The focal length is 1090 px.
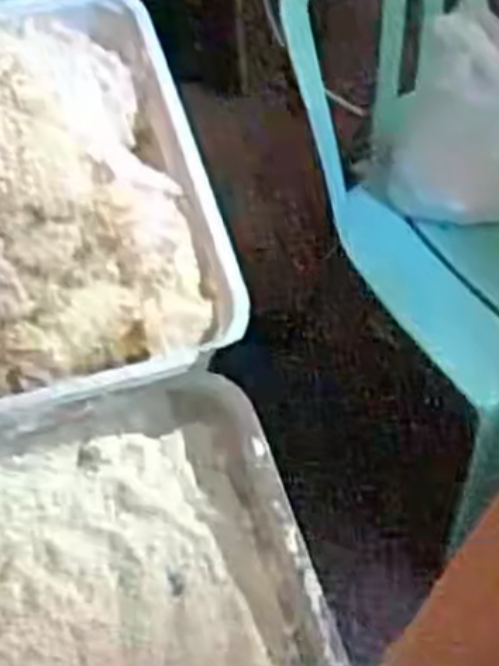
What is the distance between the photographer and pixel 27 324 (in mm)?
633

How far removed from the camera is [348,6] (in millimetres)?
1148

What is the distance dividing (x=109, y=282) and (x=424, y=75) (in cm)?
53.9

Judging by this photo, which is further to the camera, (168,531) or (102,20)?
(102,20)

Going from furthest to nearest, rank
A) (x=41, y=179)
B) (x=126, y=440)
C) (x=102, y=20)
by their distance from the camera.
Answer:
1. (x=102, y=20)
2. (x=126, y=440)
3. (x=41, y=179)

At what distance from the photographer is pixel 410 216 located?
1.182 meters

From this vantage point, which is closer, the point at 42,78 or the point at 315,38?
the point at 42,78

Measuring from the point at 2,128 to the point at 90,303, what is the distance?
12.0cm

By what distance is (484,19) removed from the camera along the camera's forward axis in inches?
42.75

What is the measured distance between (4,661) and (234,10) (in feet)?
4.421

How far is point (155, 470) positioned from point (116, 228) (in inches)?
5.83

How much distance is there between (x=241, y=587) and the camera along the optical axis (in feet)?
2.076

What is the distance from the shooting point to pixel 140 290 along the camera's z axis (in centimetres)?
66.2

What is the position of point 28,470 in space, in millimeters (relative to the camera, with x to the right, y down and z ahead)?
(-133, 84, 657)

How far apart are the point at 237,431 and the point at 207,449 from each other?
35 millimetres

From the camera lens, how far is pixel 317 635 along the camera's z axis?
0.592 meters

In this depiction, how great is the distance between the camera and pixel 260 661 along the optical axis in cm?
61.0

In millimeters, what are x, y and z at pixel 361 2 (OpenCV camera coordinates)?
(115, -336, 1149)

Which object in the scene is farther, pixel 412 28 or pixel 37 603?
pixel 412 28

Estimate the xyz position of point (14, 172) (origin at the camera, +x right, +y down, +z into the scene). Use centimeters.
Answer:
(-12.2, -8.3, 57.9)

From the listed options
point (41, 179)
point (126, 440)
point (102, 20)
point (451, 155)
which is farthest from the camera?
point (451, 155)

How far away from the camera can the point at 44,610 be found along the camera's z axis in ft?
2.026

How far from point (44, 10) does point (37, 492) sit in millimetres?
327
